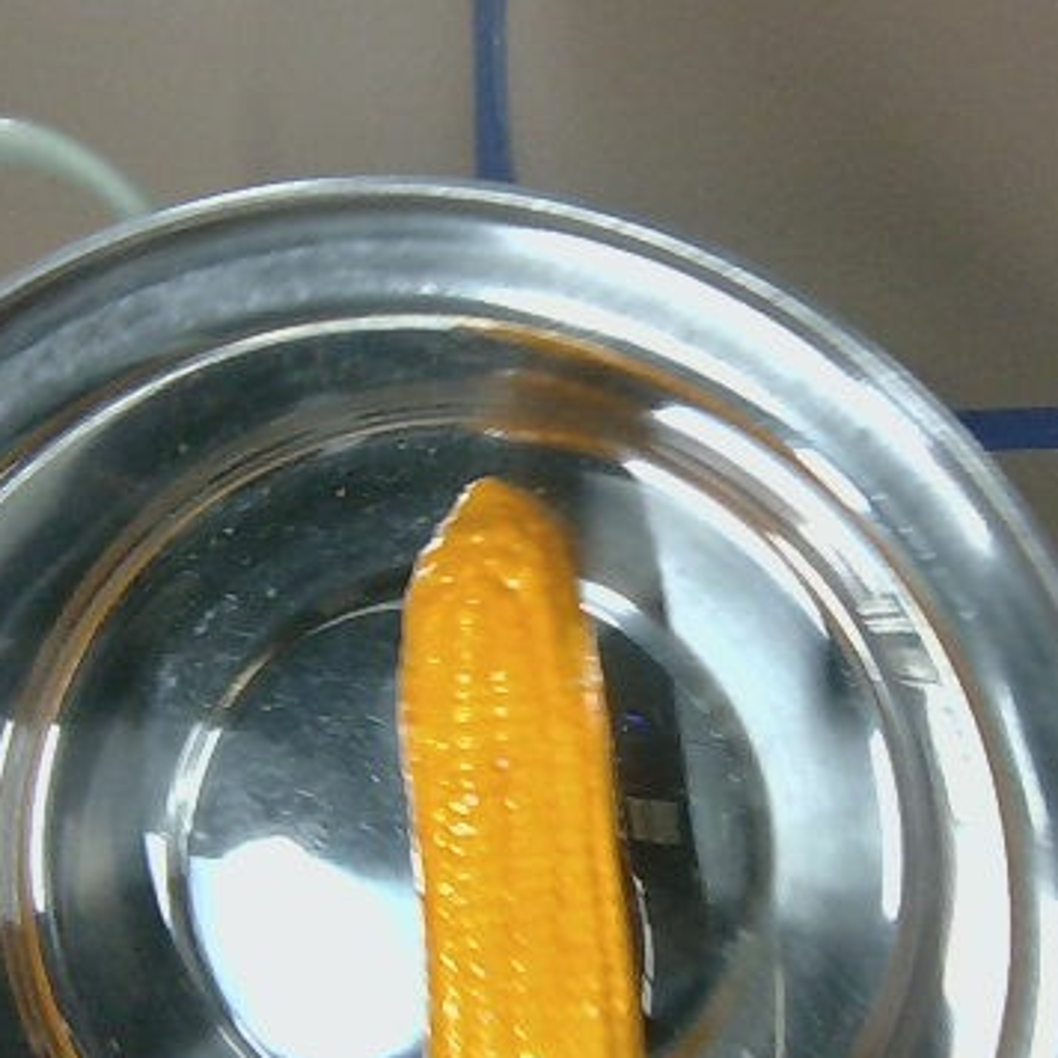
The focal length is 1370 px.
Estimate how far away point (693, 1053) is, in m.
0.30
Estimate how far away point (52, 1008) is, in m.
0.28
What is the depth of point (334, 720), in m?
0.30
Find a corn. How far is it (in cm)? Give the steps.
Position in the image: (533, 1050)
Endpoints: (416, 838), (614, 822)
Span in pixels = sqrt((614 - 416)^2 + (838 - 822)^2) = 199 px
Physical span ≈ 3.7 cm
Distance from the camera = focal length * physical span / span in pixels = 1370 * 3.7 / 199 = 25.5 cm
